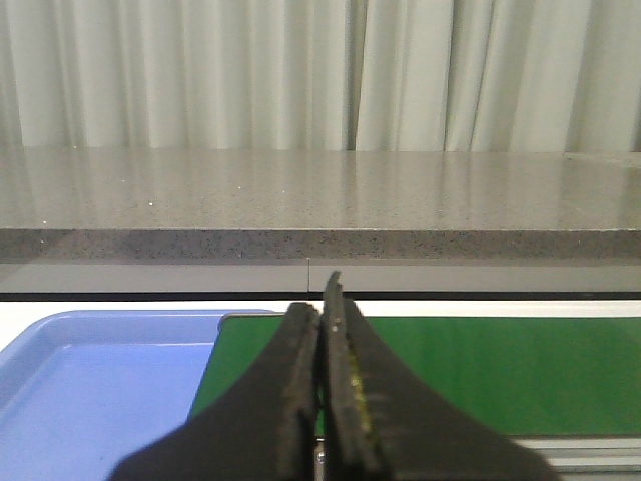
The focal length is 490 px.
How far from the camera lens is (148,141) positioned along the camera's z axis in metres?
1.140

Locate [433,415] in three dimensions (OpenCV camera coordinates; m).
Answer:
(0.015, 0.027, 0.067)

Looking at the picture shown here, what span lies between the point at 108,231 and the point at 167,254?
0.238 ft

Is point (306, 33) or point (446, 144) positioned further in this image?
point (446, 144)

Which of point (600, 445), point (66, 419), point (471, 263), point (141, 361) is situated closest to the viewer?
point (600, 445)

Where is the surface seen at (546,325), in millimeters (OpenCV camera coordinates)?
(197, 94, 434)

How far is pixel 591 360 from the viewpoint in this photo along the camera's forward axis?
381 mm

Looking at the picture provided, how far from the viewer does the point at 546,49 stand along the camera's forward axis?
1069mm

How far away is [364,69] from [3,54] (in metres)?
0.763

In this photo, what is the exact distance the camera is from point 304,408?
7.5cm

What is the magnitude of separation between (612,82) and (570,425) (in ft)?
3.379

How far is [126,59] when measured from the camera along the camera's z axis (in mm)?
1059

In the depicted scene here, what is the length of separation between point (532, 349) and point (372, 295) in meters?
0.254

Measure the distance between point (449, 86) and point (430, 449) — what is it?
3.704 ft

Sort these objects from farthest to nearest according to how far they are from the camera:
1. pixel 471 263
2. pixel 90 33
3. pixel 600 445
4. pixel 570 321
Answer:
pixel 90 33 → pixel 471 263 → pixel 570 321 → pixel 600 445

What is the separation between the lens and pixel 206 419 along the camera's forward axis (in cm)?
6.6

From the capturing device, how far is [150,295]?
61.8 centimetres

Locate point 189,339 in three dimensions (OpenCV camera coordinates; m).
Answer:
(-0.137, 0.126, 0.514)

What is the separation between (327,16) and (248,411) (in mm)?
1077

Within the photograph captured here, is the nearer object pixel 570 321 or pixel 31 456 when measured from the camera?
pixel 31 456

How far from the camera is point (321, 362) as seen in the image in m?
0.098

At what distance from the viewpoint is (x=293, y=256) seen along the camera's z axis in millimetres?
607

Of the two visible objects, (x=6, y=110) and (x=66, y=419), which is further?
(x=6, y=110)
